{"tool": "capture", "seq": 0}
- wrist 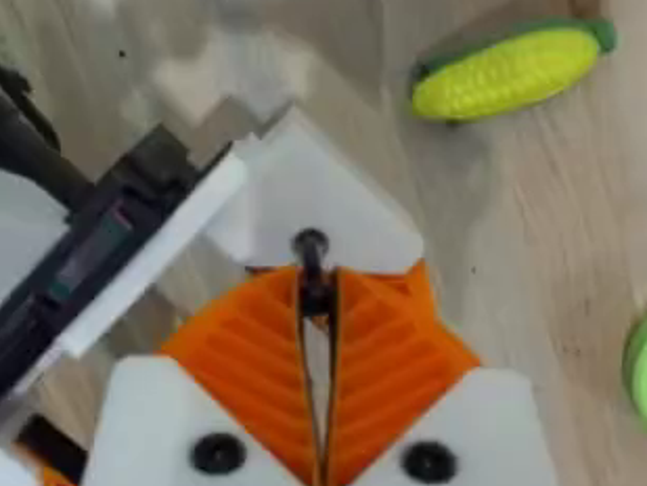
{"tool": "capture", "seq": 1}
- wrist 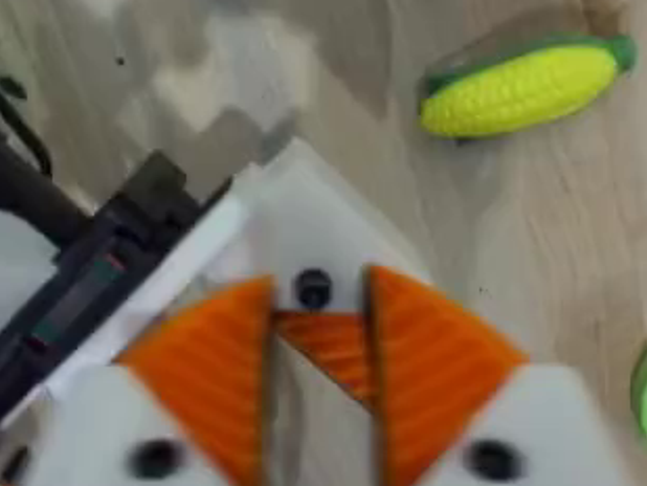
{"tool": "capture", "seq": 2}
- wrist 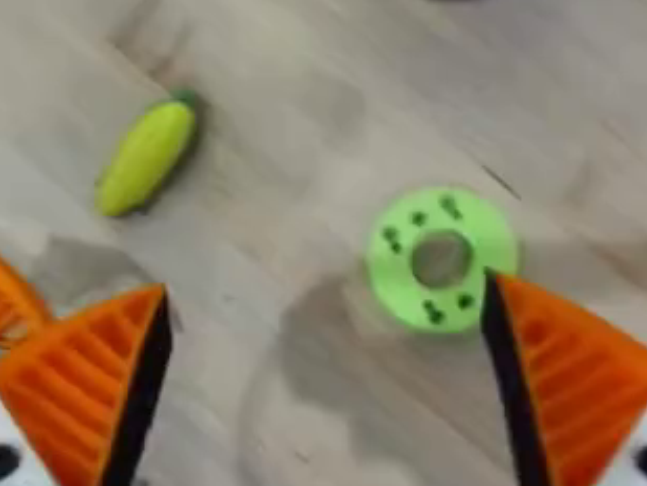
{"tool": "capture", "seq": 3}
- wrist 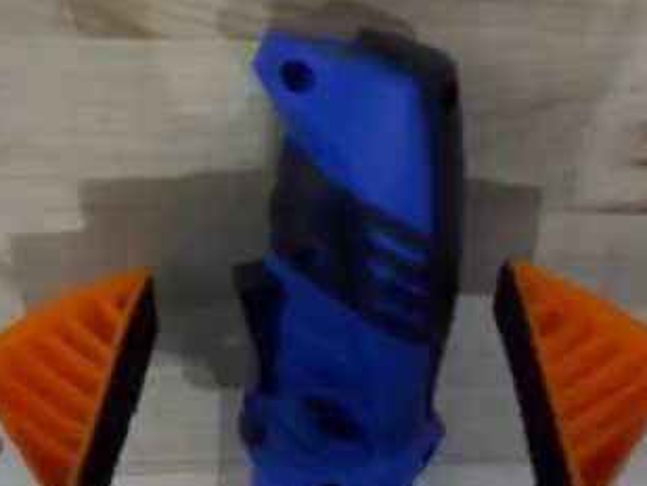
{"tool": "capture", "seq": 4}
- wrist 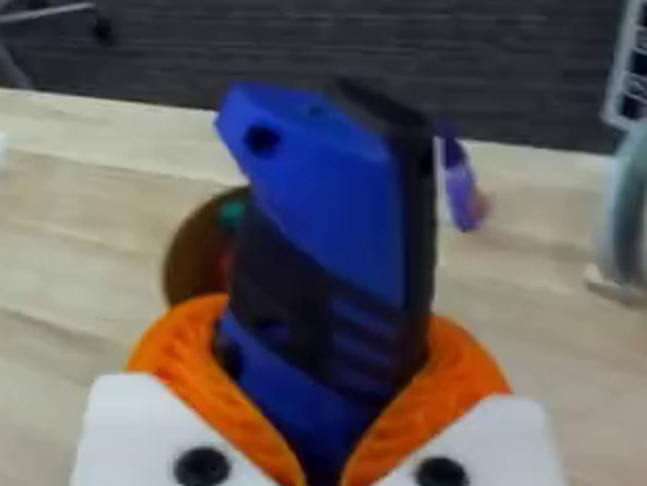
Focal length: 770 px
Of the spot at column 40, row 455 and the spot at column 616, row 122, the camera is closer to the spot at column 40, row 455.
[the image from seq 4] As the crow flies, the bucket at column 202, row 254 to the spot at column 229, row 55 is 69.2 inches.
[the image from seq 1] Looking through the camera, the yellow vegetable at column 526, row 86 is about 13.0 inches away.
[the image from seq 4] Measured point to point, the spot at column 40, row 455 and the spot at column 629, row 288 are 19.4 inches apart.
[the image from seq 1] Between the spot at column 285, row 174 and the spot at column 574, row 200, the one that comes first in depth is the spot at column 285, row 174.
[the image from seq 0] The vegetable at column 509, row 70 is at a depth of 13.6 inches.
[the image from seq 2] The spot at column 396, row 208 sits 18.2 inches from the camera.
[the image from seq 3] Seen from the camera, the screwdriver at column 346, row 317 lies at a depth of 7.0 inches.
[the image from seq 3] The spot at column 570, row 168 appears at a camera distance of 8.2 inches.
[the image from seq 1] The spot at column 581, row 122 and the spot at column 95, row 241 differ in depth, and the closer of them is the spot at column 95, row 241.
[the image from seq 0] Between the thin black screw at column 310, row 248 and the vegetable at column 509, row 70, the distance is 7.1 inches.
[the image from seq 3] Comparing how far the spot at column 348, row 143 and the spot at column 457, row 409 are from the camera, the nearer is the spot at column 348, row 143.
